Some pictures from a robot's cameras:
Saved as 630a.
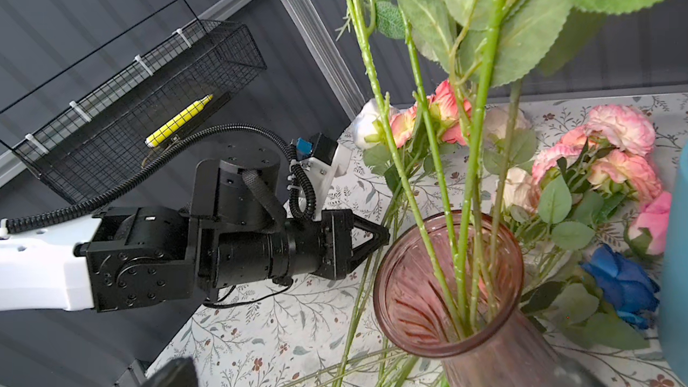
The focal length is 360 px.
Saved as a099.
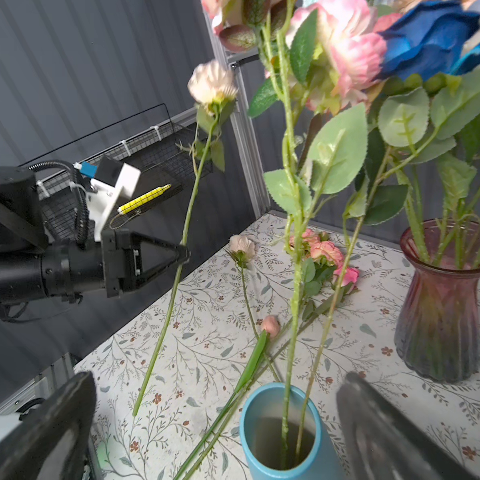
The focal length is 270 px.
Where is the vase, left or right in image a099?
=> right
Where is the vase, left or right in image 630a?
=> right
